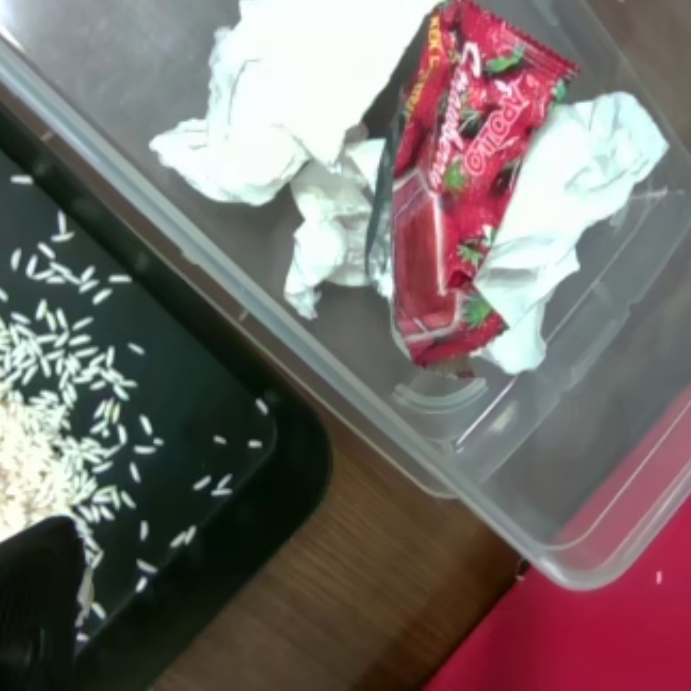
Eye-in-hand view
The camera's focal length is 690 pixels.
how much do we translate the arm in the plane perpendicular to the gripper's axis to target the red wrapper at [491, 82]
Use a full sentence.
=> Before approaching the red wrapper, the arm must first move 0.023m to the right and 0.037m up.
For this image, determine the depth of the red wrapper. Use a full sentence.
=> The distance from the camera to the red wrapper is 0.241m.
